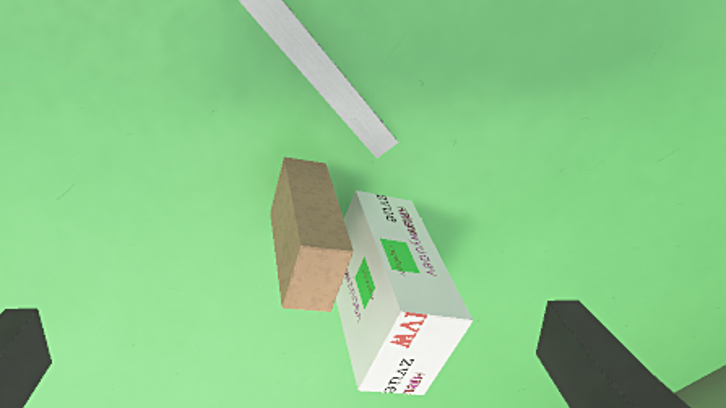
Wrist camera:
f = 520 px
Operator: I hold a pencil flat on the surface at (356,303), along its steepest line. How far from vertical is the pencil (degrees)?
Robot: 0 degrees
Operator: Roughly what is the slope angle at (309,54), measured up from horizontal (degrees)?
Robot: 1 degree
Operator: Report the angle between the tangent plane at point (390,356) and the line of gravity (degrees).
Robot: 89 degrees
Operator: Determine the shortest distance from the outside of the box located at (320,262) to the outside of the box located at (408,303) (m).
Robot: 0.020 m
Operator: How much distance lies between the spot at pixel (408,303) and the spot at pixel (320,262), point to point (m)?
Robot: 0.041 m
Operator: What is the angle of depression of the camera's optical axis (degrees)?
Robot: 53 degrees
